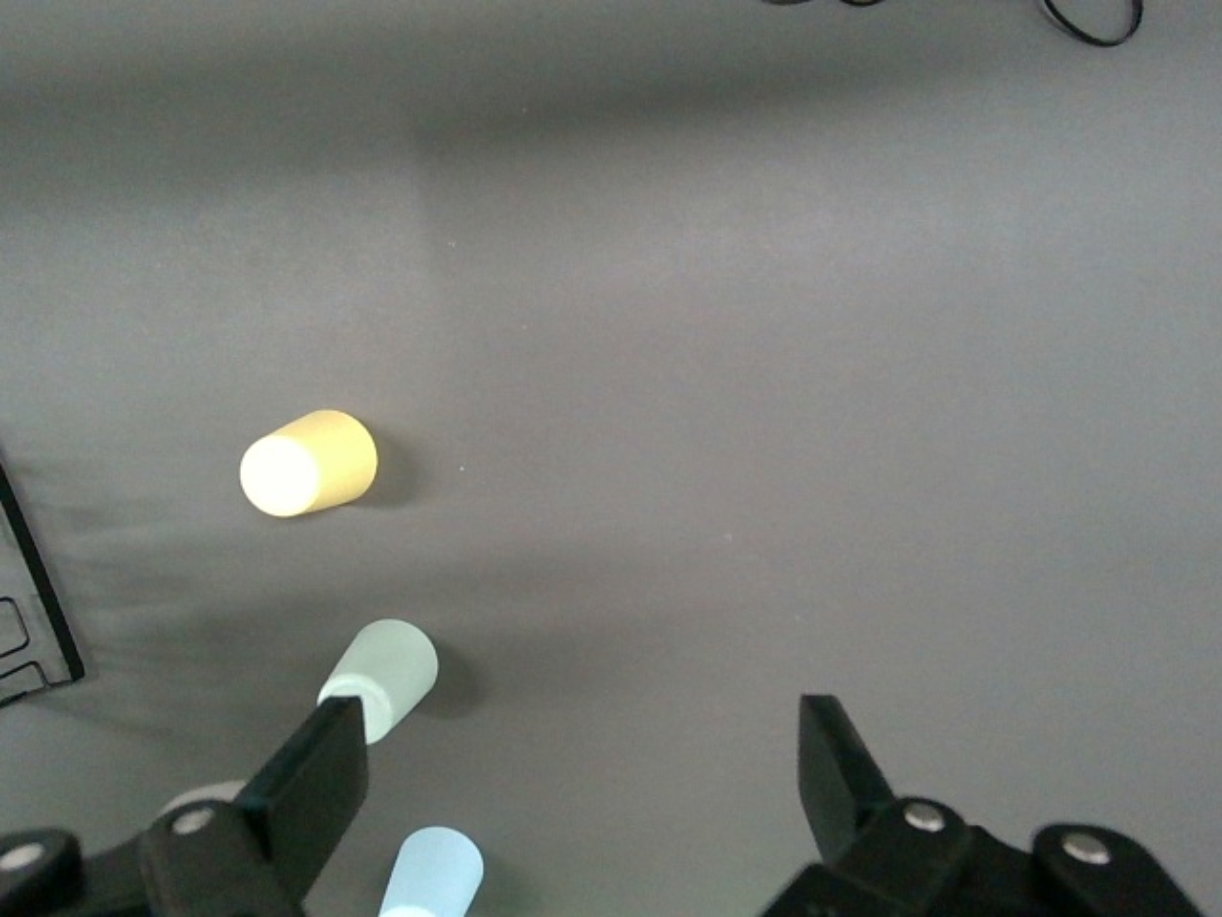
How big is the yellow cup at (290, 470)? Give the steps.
Physical size ~ 10.0 cm
Opposite edges: (244, 486), (372, 443)
Size in pixels = sqrt((372 - 244)**2 + (486 - 443)**2) = 135 px
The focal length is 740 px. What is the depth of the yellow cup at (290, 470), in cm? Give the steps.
Distance from the camera = focal length * physical size / size in pixels = 740 * 10.0 / 135 = 54.8 cm
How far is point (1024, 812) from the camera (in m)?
0.618
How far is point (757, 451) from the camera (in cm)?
57.4
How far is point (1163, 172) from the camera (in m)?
0.527
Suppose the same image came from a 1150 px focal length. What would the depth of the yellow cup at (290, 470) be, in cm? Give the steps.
Distance from the camera = focal length * physical size / size in pixels = 1150 * 10.0 / 135 = 85.2 cm
